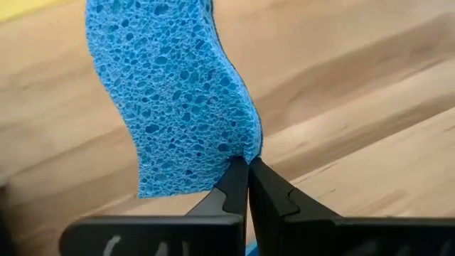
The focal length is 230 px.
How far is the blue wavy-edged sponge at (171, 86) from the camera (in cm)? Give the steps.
True size ≈ 5.9 cm
Edge pixels: (116, 105), (232, 66)
Size in pixels = sqrt((232 - 116)^2 + (105 - 66)^2) = 122 px
Depth = focal length * true size / size in pixels = 230 * 5.9 / 122 = 11.1 cm
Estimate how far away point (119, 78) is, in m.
0.107
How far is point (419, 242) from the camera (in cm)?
3.5
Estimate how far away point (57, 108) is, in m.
0.193
